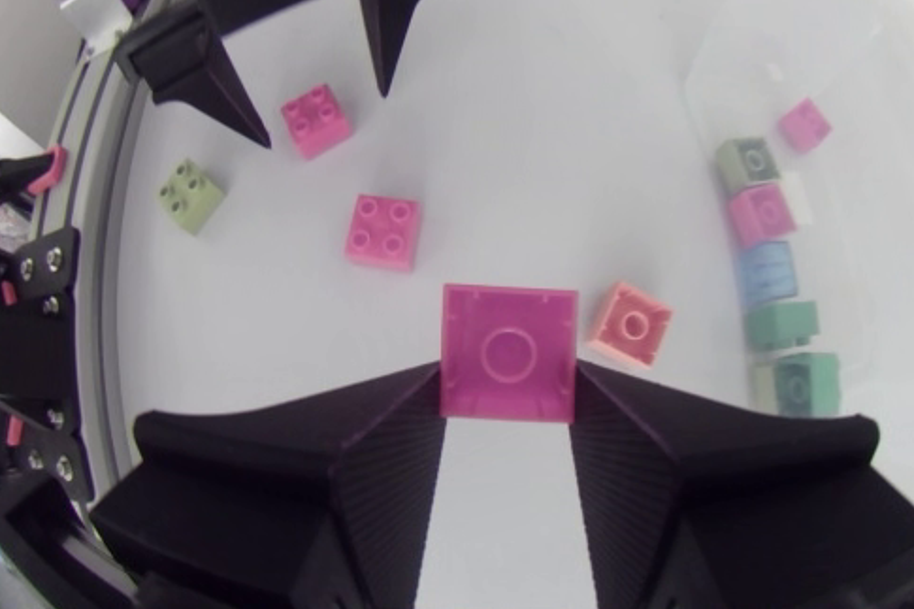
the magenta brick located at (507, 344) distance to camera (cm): 9.8
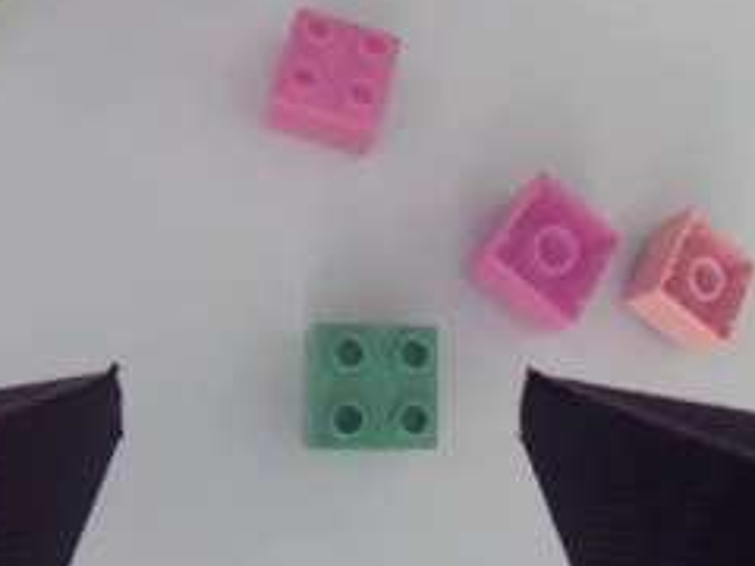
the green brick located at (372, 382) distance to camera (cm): 17.2
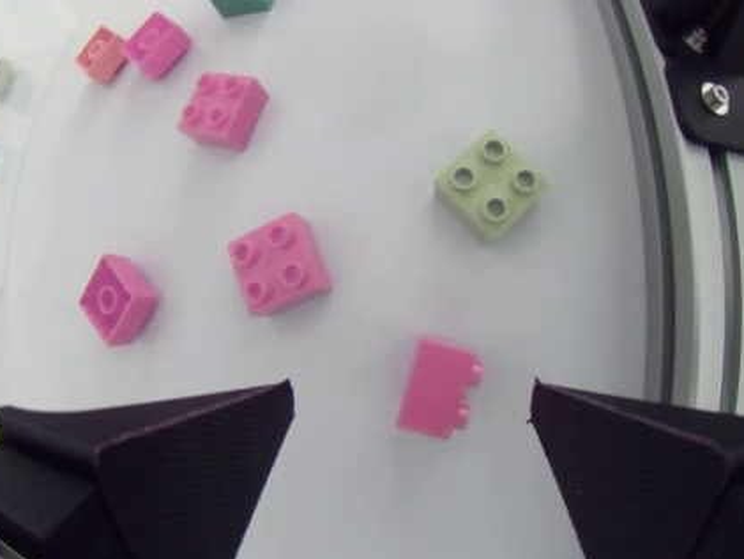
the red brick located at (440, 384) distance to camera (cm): 12.9
